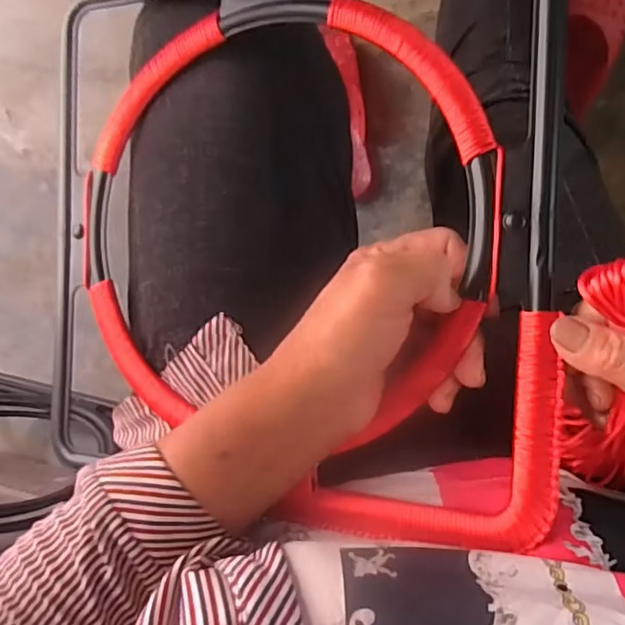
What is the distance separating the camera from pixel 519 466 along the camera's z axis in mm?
273

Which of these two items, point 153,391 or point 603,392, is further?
point 153,391

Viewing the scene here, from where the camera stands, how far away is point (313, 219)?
1.298ft

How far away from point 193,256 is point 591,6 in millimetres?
605

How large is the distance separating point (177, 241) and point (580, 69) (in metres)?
0.554

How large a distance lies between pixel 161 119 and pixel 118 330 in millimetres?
138

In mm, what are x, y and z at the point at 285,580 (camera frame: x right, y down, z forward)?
(-11, 109, 232)

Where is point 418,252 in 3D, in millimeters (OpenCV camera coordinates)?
(50, -28, 262)

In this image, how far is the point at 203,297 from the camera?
355 millimetres

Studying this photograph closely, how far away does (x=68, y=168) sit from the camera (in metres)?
0.404

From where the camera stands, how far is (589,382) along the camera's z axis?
276mm

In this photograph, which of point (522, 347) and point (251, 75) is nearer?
point (522, 347)

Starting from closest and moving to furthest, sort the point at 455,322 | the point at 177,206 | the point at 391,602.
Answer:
the point at 391,602
the point at 455,322
the point at 177,206

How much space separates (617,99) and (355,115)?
332 mm

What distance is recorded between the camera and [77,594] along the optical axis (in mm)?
263

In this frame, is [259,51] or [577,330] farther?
[259,51]

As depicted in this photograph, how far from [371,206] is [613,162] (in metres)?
0.299

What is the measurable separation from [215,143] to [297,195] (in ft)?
0.200

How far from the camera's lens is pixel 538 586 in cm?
23.7

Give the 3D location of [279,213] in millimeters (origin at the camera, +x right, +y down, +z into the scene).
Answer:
(-21, -65, 378)

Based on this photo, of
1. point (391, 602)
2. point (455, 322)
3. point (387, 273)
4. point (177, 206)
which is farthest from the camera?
point (177, 206)

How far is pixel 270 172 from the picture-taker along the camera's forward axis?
37.4 cm

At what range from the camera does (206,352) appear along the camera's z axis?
0.350 m
